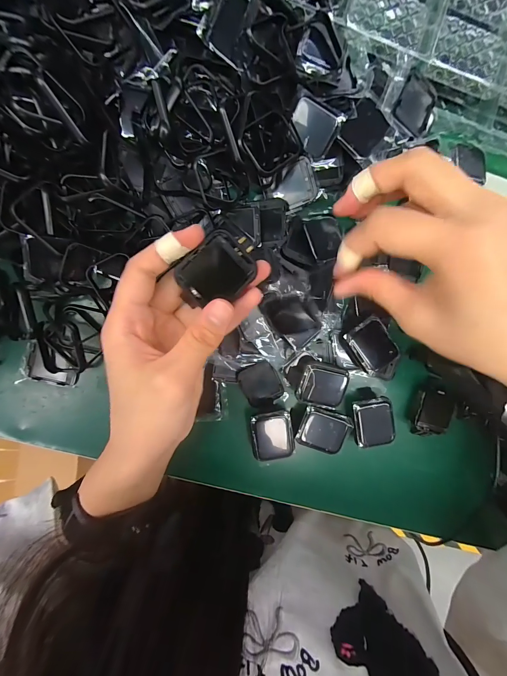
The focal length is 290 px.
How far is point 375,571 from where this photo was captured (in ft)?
0.868

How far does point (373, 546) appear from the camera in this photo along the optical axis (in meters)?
0.288

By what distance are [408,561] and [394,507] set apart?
0.044 metres

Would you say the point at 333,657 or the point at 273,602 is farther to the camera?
the point at 273,602

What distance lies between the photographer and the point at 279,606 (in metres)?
0.188

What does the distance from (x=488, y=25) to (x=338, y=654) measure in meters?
0.466

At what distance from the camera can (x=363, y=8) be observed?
0.742 feet

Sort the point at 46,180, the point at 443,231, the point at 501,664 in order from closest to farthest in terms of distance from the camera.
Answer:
1. the point at 443,231
2. the point at 46,180
3. the point at 501,664

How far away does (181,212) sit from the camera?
0.739 ft

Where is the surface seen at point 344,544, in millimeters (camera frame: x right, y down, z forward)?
(92, 209, 291)

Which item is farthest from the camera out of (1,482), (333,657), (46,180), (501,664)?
(1,482)

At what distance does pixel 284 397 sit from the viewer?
260 mm

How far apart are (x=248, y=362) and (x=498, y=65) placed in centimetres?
32.0

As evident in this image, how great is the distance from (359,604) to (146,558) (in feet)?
0.494

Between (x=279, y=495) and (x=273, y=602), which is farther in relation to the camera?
(x=279, y=495)

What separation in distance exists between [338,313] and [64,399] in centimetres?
24.5

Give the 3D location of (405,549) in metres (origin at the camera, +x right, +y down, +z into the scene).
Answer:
(0.142, 0.197, 0.268)

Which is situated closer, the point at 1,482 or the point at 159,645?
the point at 159,645

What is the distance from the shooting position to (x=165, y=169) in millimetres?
221

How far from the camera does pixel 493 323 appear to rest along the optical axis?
13.2cm

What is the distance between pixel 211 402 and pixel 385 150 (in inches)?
10.01

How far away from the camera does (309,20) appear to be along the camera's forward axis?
0.204 metres

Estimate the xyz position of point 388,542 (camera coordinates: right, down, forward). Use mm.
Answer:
(133, 202, 284)
